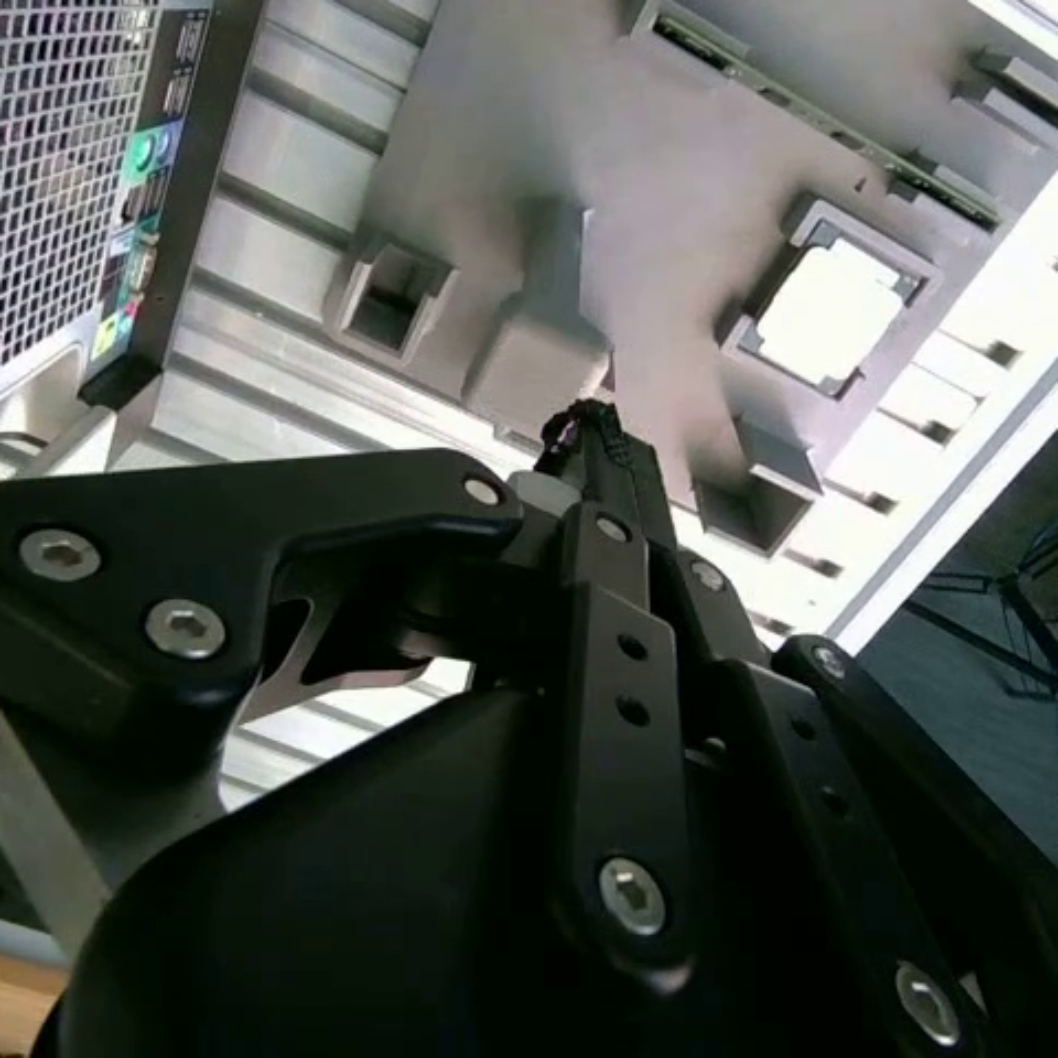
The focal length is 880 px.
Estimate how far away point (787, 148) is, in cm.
31.0
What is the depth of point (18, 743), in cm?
7.2
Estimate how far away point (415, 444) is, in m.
0.385
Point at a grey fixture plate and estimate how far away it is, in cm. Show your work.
Position in the image: (536, 104)
Endpoints: (417, 70), (948, 308)
Size in pixels = sqrt((948 - 417)^2 + (308 - 70)^2) = 582 px
Real size: about 21.7 cm
Depth = focal length * real size / size in pixels = 880 * 21.7 / 582 = 32.8 cm
